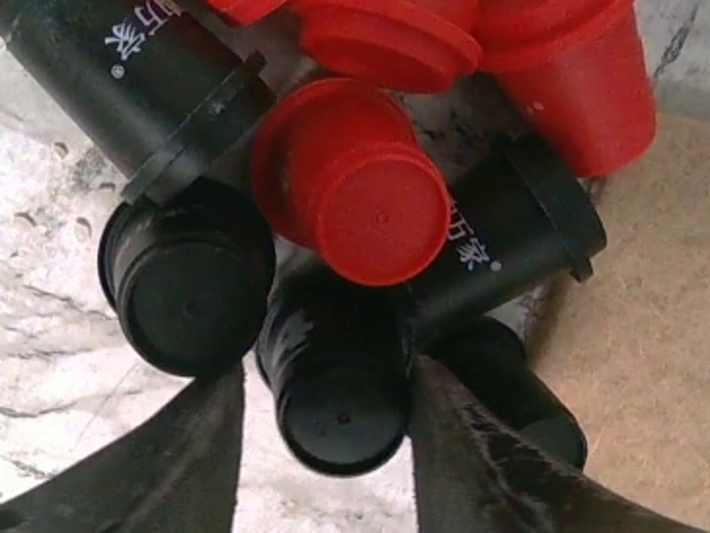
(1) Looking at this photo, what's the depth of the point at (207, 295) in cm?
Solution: 13.2
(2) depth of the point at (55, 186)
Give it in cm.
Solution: 15.7
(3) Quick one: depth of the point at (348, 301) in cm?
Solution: 14.8
